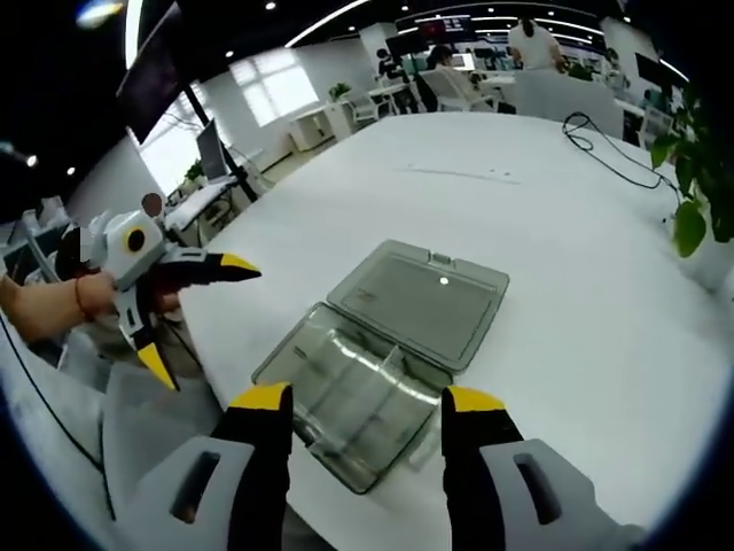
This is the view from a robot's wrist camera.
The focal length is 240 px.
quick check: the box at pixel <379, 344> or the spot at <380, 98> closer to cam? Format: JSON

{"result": "box at pixel <379, 344>"}

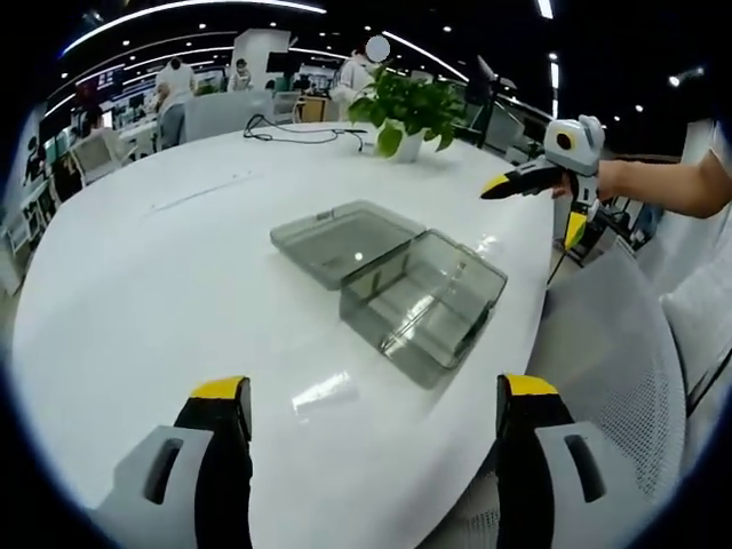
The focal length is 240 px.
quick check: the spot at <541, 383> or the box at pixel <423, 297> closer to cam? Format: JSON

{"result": "spot at <541, 383>"}

